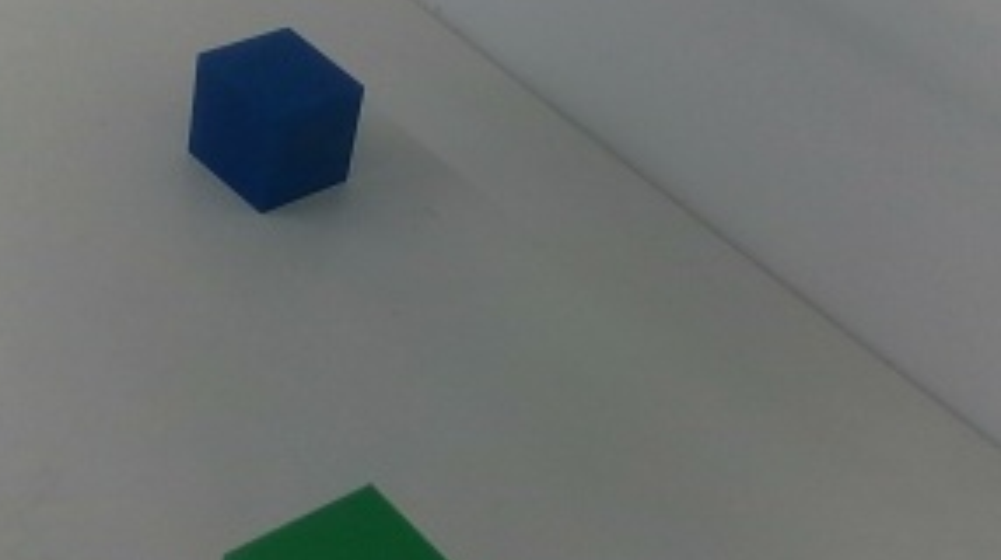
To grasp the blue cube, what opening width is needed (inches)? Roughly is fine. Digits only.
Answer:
3
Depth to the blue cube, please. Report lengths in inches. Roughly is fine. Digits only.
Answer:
26
